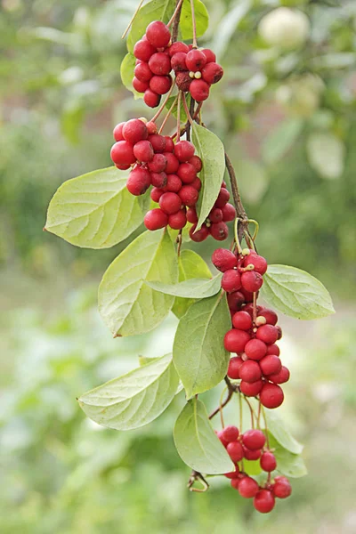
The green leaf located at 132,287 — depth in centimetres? Approx. 41 cm
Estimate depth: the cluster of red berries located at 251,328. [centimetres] Approx. 39 cm
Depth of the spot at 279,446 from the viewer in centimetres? Approx. 45 cm
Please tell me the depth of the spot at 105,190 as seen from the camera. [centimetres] Approx. 41 cm
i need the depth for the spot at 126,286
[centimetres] Approx. 41 cm
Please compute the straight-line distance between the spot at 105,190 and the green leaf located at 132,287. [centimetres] Approx. 5 cm
